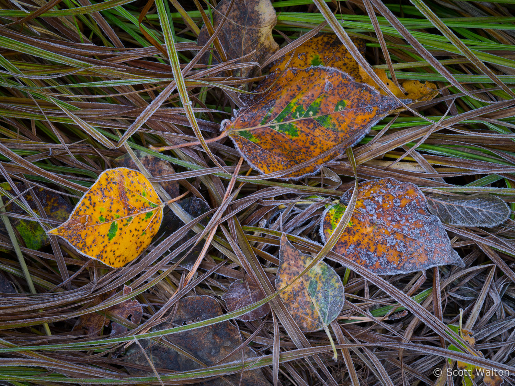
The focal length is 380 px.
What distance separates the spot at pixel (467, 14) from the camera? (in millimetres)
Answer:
The spot at pixel (467, 14) sits about 212 millimetres away.
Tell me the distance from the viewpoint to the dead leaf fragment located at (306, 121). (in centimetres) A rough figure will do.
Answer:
I'd estimate 19 centimetres.
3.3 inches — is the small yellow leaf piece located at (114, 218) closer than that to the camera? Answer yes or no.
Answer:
no
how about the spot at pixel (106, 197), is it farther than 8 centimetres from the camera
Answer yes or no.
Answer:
yes
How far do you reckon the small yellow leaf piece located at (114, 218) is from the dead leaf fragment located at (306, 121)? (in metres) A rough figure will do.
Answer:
Around 0.10 metres.
